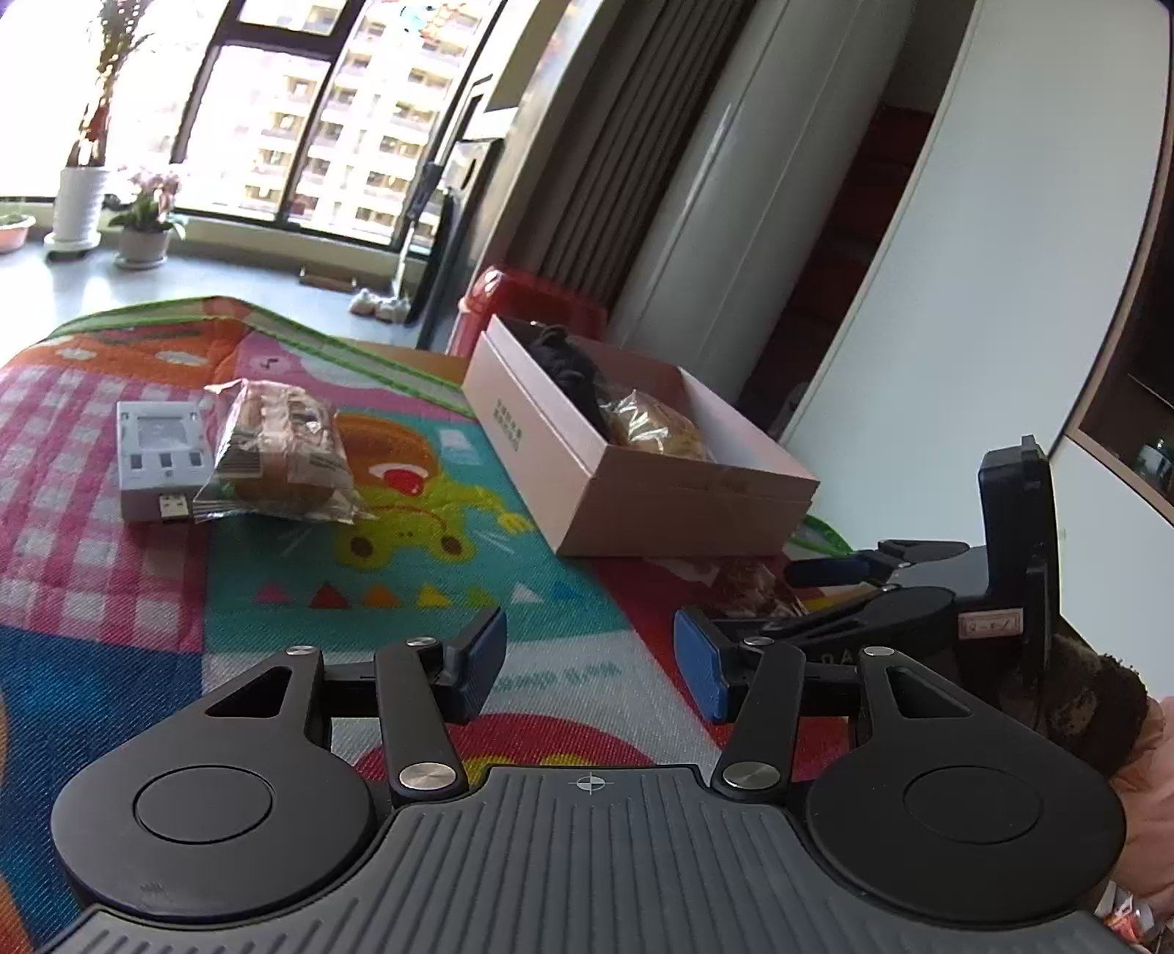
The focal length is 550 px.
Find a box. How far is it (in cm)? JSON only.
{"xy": [660, 483], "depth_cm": 29.1}
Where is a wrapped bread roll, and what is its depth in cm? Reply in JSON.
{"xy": [282, 456], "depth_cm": 20.3}
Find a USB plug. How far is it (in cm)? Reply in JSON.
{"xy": [174, 506], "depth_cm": 17.4}
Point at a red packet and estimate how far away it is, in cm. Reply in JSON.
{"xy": [742, 579], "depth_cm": 34.8}
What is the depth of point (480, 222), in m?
1.254
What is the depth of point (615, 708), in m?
0.213
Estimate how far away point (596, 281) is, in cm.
118.2
